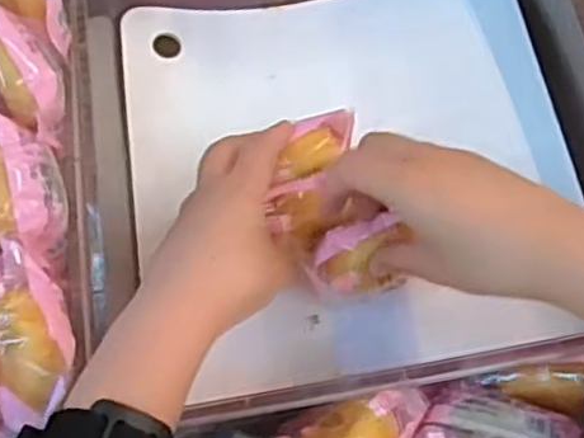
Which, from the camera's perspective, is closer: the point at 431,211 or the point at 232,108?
the point at 431,211

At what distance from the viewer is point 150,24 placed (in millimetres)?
544

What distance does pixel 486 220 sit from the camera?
0.354 metres

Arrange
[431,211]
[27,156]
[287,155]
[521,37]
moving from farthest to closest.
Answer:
1. [521,37]
2. [287,155]
3. [27,156]
4. [431,211]

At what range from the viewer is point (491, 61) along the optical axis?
512mm

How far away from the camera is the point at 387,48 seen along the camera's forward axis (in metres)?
0.539

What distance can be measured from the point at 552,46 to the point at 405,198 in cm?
19.2

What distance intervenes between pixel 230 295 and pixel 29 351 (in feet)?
0.304

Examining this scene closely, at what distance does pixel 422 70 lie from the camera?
530 millimetres

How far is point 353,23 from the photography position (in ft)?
1.797

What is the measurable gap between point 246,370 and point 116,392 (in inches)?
6.36

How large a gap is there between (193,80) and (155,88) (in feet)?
0.085

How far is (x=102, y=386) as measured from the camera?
33.1 cm

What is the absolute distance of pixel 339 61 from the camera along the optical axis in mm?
544

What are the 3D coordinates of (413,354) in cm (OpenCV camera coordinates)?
(7.2, 8.1, 48.5)

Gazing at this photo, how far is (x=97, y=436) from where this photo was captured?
31.7 cm

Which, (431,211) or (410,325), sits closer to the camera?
(431,211)

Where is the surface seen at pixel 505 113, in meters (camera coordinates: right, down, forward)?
(0.135, -0.066, 0.501)

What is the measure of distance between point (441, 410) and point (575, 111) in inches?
7.91

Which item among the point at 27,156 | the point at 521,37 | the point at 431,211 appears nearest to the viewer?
the point at 431,211

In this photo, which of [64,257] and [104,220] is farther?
[104,220]

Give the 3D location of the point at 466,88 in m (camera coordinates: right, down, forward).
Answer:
(0.113, -0.085, 0.516)

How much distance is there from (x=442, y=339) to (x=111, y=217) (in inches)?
8.35
